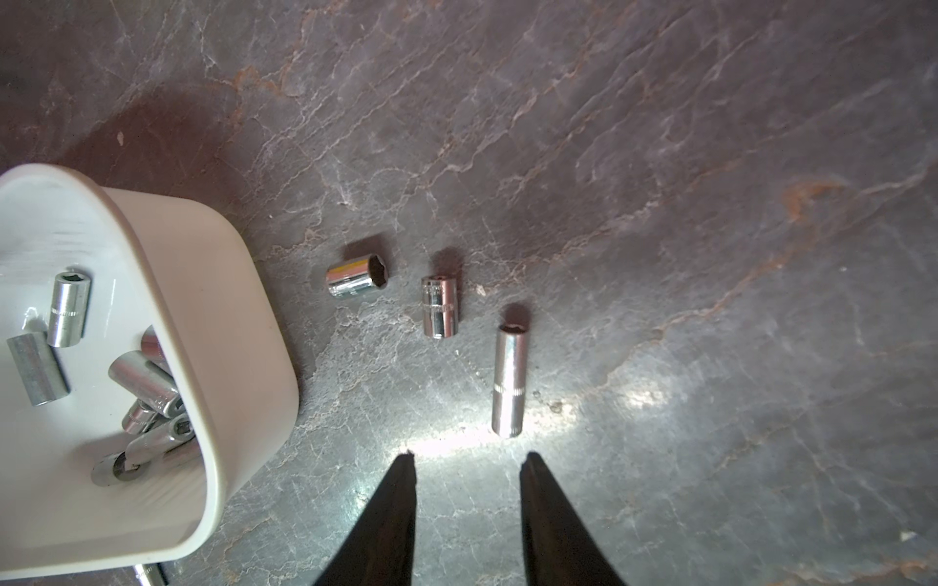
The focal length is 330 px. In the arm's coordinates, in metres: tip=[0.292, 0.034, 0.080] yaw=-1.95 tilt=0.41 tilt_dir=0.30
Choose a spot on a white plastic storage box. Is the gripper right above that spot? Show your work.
White plastic storage box: at (158, 235)
Spot straight below the gripper: (498, 386)
Gap right in the image ~ -0.135 m
Gap up in the image ~ 0.063 m
Image right, in the arm's axes = (cos(yaw), sin(yaw)) = (cos(-1.95), sin(-1.95)) = (-0.370, -0.929)
Image up, in the arm's axes = (-sin(yaw), cos(yaw)) = (0.929, -0.370)
Move = gap right * image right + gap up * image up = -0.135 * (-0.370, -0.929) + 0.063 * (0.929, -0.370) = (0.108, 0.102) m
Target = tip + move = (0.292, 0.034) + (0.108, 0.102) = (0.400, 0.136) m
Length of the move = sqrt(0.108**2 + 0.102**2) = 0.149 m
Lined up (within 0.02 m)? 0.149 >= 0.02, so no
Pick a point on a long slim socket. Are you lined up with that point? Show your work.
Long slim socket: at (513, 334)
Spot straight below the gripper: (498, 386)
Gap right in the image ~ 0.007 m
Gap up in the image ~ 0.024 m
Image right, in the arm's axes = (cos(yaw), sin(yaw)) = (cos(-1.95), sin(-1.95)) = (-0.370, -0.929)
Image up, in the arm's axes = (-sin(yaw), cos(yaw)) = (0.929, -0.370)
Move = gap right * image right + gap up * image up = 0.007 * (-0.370, -0.929) + 0.024 * (0.929, -0.370) = (0.020, -0.015) m
Target = tip + move = (0.292, 0.034) + (0.020, -0.015) = (0.312, 0.019) m
Length of the move = sqrt(0.020**2 + (-0.015)**2) = 0.025 m
Lined up (within 0.02 m)? 0.025 >= 0.02, so no
